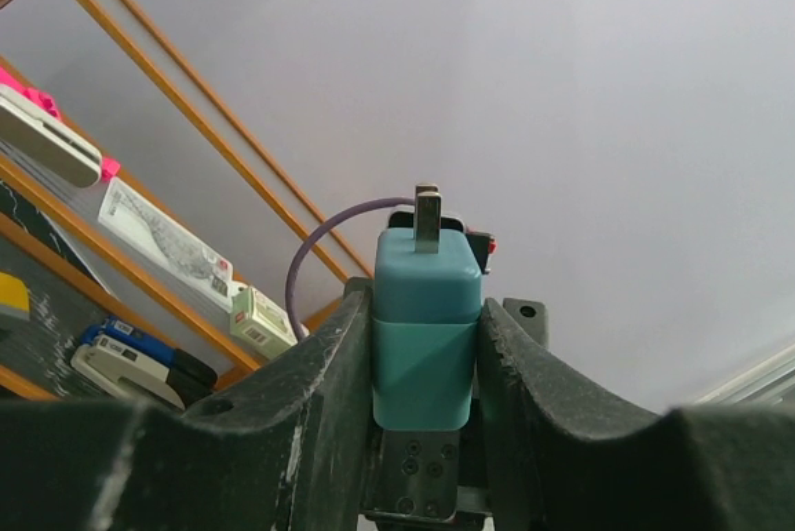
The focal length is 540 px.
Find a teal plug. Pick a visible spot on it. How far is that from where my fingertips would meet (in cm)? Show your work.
Where the fingertips would meet: pixel (424, 308), depth ≈ 14.9 cm
Teal plug: pixel (427, 284), depth ≈ 12.8 cm
Ahead = object depth - fingertip depth = 12.8 - 14.9 = -2.1 cm
Right of the fingertips ≈ 0.1 cm
Down from the fingertips ≈ -0.8 cm
Total distance = sqrt(ahead^2 + right^2 + down^2) = sqrt((-2.1)^2 + 0.1^2 + (-0.8)^2) = 2.2 cm
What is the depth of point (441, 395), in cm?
13.7
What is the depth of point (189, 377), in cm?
62.8
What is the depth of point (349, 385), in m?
0.108
